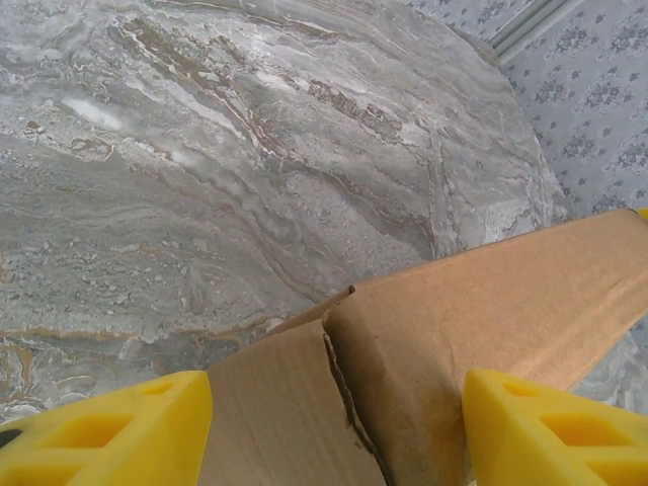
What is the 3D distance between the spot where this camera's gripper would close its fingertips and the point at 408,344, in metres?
0.02

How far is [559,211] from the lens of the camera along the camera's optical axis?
0.61 m

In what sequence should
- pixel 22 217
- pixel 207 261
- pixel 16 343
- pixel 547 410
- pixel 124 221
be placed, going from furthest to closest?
pixel 207 261 → pixel 124 221 → pixel 22 217 → pixel 16 343 → pixel 547 410

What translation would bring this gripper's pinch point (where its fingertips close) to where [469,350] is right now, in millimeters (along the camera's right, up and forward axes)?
(37, 6, 15)

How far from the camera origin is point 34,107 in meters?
0.23

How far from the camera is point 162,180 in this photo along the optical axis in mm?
254

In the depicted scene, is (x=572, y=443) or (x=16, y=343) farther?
(x=16, y=343)

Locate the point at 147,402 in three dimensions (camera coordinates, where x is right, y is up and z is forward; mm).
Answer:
(-34, -30, 74)

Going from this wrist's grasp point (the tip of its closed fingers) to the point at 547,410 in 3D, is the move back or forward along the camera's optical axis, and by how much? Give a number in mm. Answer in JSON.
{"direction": "back", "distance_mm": 24}

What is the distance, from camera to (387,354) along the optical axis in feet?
0.30

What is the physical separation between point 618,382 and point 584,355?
490mm

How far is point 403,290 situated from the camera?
0.11 m

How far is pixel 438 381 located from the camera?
9.5 cm

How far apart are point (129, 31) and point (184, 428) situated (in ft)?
0.98

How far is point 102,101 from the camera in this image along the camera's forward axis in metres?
0.25

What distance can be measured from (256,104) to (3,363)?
0.24 metres

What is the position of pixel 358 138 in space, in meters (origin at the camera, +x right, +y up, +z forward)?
(0.029, 0.103, 0.389)

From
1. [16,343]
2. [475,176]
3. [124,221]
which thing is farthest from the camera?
[475,176]

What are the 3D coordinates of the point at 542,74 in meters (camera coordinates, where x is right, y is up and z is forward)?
(0.393, 0.312, 0.725)

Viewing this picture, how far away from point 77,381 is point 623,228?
1.061ft

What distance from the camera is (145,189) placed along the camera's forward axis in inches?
9.63

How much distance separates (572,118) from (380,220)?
542mm

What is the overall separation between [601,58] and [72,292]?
809mm

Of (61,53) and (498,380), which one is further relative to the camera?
(61,53)

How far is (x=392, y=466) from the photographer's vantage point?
85 mm

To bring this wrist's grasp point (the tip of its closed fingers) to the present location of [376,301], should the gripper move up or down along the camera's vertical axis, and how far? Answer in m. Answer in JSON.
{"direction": "up", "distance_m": 0.020}
